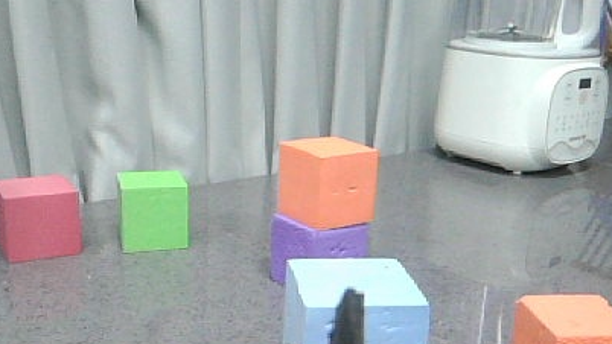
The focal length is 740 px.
Verify: width of the orange cube at pixel (326, 175) > 190 millimeters? no
The smoother blue block at pixel (398, 309) or the orange cube at pixel (326, 175): which one is nearer the camera? The smoother blue block, I think.
